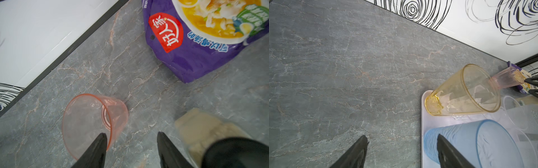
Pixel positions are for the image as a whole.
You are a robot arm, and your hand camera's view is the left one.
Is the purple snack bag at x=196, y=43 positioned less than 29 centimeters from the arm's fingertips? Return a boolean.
True
